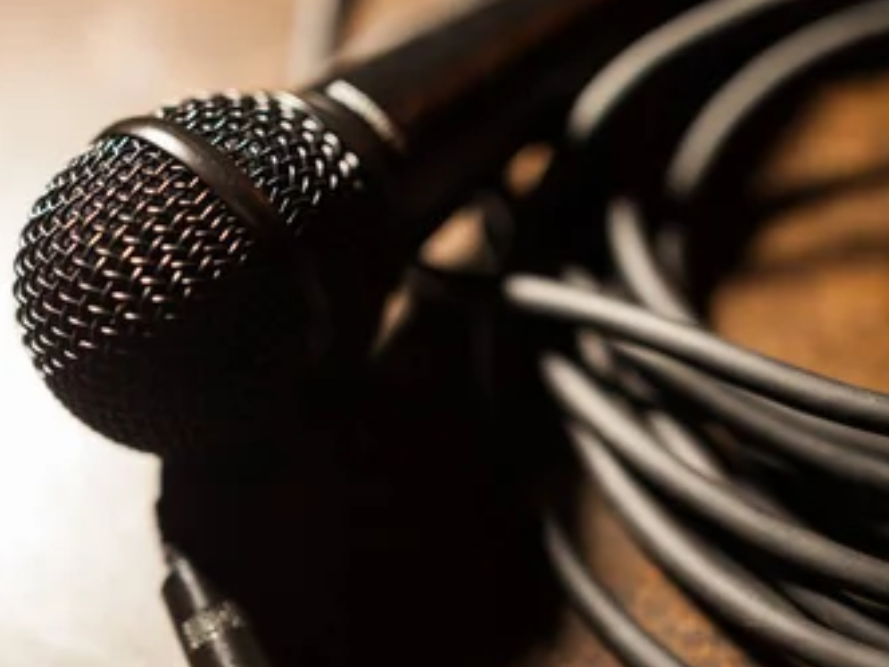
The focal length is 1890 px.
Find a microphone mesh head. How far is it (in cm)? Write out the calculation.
Pixel: (191, 274)
Endpoints: (52, 389), (346, 148)
Apparent size = √((346 − 52)² + (389 − 148)²) = 380 px
Actual size ≈ 5.3 cm
Depth = focal length × actual size / apparent size = 1890 × 5.3 / 380 = 26.4 cm
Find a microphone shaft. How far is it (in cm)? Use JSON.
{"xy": [523, 57], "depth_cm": 32.7}
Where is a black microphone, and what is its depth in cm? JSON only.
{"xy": [314, 196], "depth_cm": 27.5}
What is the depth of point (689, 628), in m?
0.298
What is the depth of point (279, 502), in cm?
30.9
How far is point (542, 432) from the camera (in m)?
0.326
